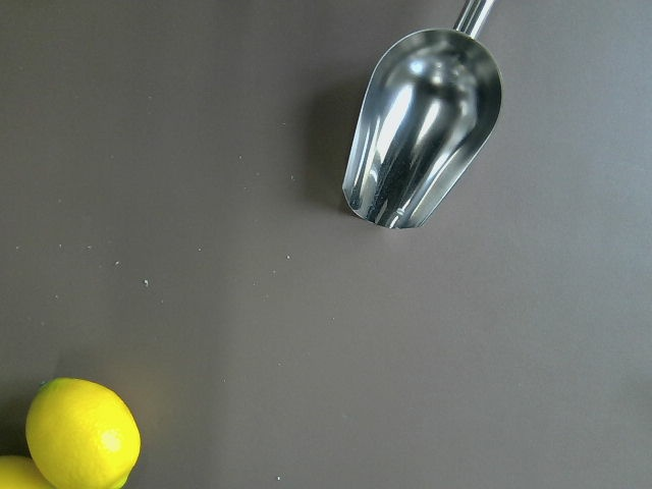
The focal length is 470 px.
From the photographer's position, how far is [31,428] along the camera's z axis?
12.77 inches

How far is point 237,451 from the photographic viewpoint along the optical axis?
38.2 cm

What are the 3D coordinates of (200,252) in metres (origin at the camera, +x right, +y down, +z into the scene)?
(-0.100, 0.007, 0.373)

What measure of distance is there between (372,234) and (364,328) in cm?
7.6

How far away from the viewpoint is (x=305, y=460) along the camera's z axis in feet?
1.266

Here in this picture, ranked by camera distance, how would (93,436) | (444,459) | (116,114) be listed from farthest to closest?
(444,459), (116,114), (93,436)

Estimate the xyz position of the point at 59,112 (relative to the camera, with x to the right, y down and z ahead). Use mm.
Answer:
(-206, -100, 362)

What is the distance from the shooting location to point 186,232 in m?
0.371

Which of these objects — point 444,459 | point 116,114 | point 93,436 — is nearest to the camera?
point 93,436

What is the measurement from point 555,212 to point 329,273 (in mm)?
192

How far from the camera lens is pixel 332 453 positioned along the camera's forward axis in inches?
15.22

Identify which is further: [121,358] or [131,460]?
[121,358]

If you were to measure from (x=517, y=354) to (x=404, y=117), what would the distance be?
8.43 inches

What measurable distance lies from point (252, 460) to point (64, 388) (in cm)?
15.4

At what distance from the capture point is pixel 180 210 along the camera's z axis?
1.215ft

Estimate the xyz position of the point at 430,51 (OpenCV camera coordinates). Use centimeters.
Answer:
(7.5, -13.9, 34.1)

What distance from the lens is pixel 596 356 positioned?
39.4cm

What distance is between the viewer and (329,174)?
0.375 m

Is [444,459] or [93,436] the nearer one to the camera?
[93,436]

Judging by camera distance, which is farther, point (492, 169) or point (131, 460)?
point (492, 169)

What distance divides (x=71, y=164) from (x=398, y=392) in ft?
1.038

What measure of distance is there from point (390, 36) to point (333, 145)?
0.097m

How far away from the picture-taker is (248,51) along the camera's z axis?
1.205 ft
